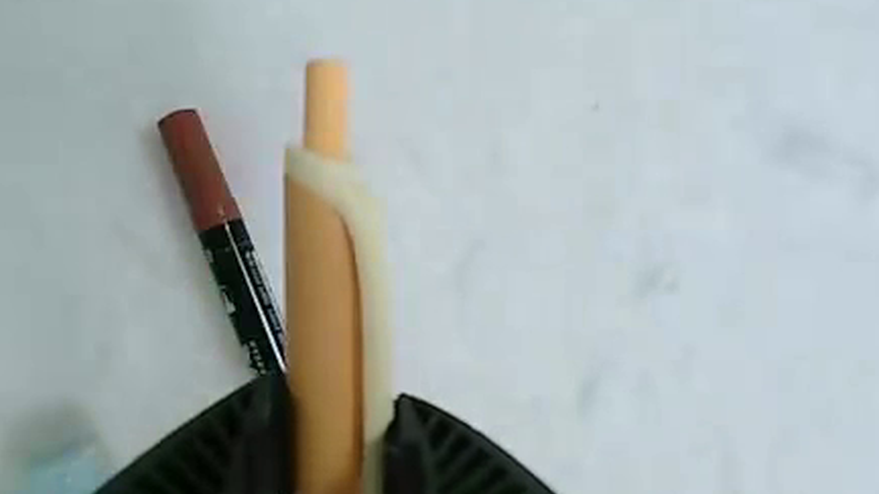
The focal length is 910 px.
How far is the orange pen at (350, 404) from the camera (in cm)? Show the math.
Actual span ≈ 1.4 cm
Edge pixels: (291, 404), (393, 404)
Span in pixels = 393 - 291 = 102 px
Depth = focal length * actual span / span in pixels = 910 * 1.4 / 102 = 12.5 cm
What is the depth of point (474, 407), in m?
0.214
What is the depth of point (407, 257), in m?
0.213
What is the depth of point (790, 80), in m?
0.215
